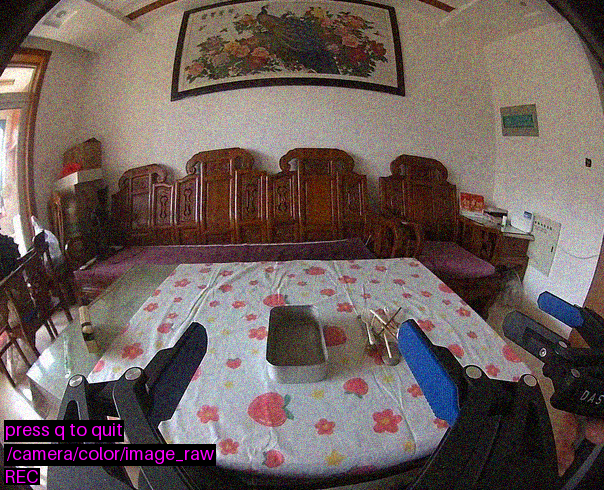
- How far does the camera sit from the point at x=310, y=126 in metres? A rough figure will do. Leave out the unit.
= 1.5
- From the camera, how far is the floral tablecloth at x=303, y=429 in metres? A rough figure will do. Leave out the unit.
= 0.3
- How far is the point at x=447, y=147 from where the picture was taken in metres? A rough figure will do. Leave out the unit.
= 1.6
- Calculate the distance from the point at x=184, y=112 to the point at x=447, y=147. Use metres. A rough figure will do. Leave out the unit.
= 2.1
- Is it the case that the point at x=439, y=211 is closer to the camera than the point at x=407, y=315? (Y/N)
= N
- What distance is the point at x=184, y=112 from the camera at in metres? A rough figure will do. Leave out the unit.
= 1.5
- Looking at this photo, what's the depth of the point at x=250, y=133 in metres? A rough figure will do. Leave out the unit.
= 1.5
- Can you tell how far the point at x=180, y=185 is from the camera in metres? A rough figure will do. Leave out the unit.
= 1.6
